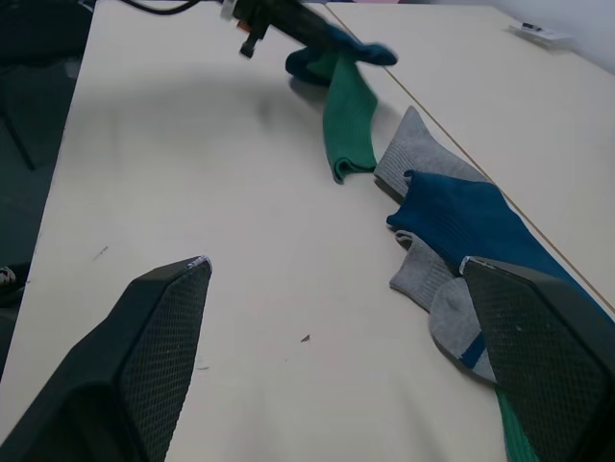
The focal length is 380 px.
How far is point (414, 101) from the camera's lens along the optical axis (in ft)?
1.491

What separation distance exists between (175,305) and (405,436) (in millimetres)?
170

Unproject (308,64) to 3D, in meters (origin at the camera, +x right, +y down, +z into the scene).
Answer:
(0.001, -0.187, 0.426)

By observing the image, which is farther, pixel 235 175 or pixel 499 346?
pixel 235 175

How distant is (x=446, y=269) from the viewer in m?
0.267

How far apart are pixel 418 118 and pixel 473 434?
0.272m

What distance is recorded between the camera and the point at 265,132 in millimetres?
375

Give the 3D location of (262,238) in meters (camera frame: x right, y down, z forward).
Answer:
(-0.034, 0.007, 0.281)

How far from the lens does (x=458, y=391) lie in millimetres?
215

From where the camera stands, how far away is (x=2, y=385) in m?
0.194

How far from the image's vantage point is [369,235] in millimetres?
295

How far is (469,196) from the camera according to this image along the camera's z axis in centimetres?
30.8

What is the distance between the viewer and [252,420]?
0.193 metres

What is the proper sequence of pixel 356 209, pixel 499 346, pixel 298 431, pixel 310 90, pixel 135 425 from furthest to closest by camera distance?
pixel 310 90 > pixel 356 209 > pixel 298 431 > pixel 499 346 > pixel 135 425

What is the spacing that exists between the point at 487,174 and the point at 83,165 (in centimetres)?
37.3

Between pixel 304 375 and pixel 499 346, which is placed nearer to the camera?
pixel 499 346

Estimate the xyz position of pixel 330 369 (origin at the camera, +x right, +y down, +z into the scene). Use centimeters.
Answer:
(1.3, 8.1, 21.7)

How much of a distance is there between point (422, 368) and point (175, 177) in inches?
9.48

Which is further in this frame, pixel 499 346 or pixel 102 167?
pixel 102 167

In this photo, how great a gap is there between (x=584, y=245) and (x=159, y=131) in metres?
0.396

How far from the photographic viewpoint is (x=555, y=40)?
0.643 m

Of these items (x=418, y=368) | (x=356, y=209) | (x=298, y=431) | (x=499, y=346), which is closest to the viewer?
(x=499, y=346)

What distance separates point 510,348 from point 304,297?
0.572ft
